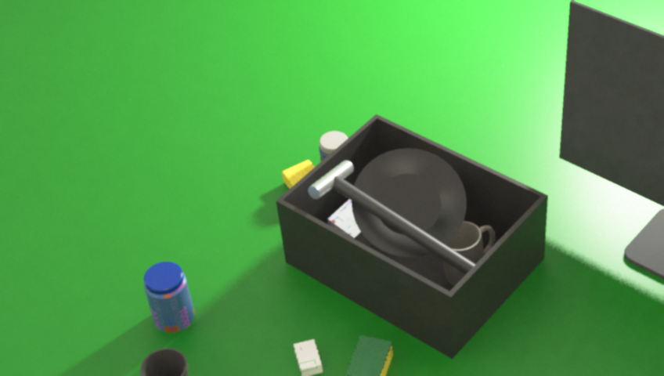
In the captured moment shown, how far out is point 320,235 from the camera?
2193 millimetres

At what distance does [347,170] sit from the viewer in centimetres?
225.5

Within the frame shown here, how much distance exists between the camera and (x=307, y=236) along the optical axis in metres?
2.227

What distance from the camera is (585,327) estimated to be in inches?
85.44

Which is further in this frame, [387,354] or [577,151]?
[577,151]

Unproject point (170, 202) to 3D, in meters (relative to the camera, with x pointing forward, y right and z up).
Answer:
(2.493, -0.336, -0.030)

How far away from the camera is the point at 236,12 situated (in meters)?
2.964

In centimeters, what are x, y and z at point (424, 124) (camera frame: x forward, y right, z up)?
(260.5, 20.0, 13.9)

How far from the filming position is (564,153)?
233.8 cm

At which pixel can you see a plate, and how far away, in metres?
(412, 198), 2.244 metres

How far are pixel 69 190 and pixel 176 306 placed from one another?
496mm

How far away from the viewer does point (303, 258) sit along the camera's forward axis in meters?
2.287

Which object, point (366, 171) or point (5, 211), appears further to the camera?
point (5, 211)

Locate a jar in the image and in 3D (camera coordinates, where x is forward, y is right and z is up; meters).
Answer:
[168, 297], at (2.167, -0.295, -0.197)

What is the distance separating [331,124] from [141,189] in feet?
1.439

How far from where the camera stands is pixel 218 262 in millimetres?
2360

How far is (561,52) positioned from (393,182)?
0.705 meters

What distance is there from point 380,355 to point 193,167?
2.242 ft

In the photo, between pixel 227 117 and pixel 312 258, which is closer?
pixel 312 258
